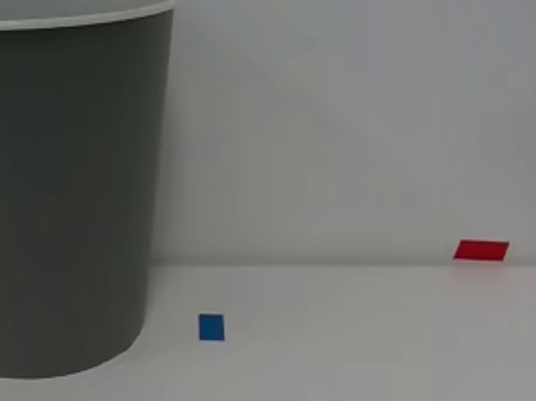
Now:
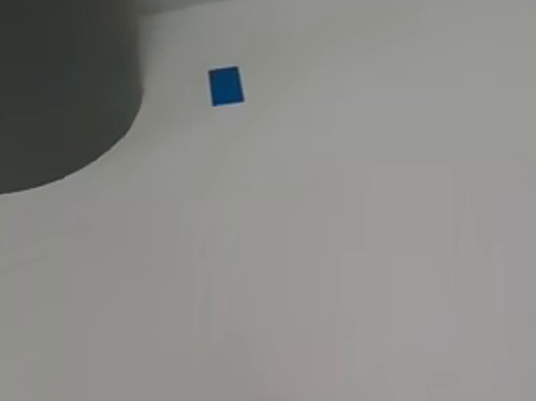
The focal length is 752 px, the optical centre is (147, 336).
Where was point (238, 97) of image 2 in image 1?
[220, 337]
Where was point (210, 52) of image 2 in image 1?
[202, 300]
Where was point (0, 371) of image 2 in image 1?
out of view
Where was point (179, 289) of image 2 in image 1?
out of view
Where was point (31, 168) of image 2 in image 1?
[48, 361]
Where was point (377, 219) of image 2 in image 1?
out of view
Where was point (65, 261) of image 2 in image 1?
out of view
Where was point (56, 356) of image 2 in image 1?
out of view
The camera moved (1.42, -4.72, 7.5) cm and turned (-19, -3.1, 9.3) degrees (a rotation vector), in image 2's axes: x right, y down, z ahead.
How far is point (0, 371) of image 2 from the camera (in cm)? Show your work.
Same point in image 1: out of view, so can't triangulate
Estimated depth ~ 33.9 cm
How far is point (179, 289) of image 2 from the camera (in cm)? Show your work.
Same point in image 1: out of view, so can't triangulate
Estimated depth ~ 35.3 cm
